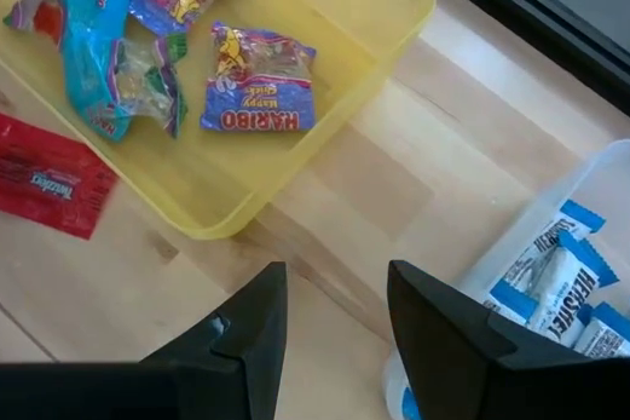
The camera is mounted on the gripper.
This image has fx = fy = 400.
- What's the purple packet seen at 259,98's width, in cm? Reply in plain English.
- Probably around 6.1 cm.
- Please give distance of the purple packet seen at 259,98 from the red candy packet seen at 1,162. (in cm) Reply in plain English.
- About 15.6 cm, straight-line.
